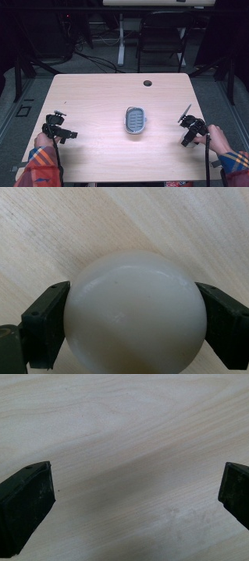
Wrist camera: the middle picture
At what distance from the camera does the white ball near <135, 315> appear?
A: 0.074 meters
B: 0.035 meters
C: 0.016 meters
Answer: A
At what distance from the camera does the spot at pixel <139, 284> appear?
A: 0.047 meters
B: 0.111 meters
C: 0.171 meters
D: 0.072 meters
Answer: D
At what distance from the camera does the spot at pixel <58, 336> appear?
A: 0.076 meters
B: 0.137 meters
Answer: A
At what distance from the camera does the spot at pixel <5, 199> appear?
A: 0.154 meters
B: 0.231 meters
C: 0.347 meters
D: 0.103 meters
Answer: D
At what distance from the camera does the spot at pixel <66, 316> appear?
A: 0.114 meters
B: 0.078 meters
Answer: B
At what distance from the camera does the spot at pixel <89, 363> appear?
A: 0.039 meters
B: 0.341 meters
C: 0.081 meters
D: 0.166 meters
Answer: C
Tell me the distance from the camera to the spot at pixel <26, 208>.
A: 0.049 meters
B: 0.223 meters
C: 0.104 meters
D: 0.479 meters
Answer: C
